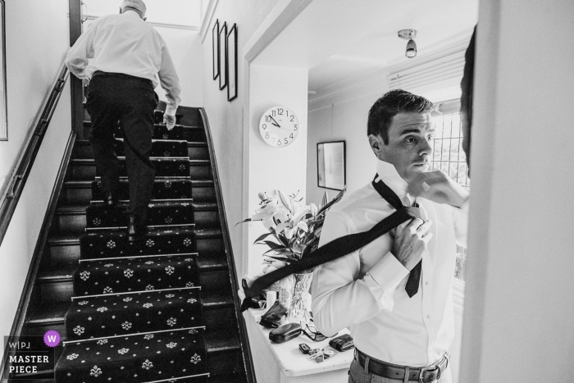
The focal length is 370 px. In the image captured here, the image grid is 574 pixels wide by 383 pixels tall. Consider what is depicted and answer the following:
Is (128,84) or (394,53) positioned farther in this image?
(394,53)

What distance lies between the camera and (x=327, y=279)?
1085 millimetres

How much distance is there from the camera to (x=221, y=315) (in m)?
2.94

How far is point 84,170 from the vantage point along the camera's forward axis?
3.52m

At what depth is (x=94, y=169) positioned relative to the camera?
11.6ft

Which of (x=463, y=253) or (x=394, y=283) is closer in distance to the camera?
(x=394, y=283)

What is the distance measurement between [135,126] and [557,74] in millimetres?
2766

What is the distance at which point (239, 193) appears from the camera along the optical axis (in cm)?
281

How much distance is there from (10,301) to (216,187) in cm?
191

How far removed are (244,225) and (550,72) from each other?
7.52 ft

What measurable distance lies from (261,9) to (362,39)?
115 centimetres

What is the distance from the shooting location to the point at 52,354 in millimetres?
2408

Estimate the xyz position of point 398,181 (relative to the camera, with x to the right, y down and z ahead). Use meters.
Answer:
(0.34, -0.03, 1.11)

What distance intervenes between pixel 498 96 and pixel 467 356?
310mm

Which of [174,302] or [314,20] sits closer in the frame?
[314,20]

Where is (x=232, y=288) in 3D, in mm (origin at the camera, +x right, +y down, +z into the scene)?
(-439, 779, 2992)

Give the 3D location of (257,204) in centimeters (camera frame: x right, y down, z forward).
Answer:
(-20, 9, 261)

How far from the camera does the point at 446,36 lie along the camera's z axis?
3.01 metres

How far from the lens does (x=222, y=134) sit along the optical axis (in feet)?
11.9

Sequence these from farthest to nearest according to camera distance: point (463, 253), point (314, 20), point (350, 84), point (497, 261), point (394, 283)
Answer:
point (350, 84), point (463, 253), point (314, 20), point (394, 283), point (497, 261)

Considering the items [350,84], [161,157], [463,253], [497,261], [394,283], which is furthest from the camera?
[350,84]

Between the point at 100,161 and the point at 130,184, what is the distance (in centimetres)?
41

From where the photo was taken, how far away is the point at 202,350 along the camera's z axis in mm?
2557
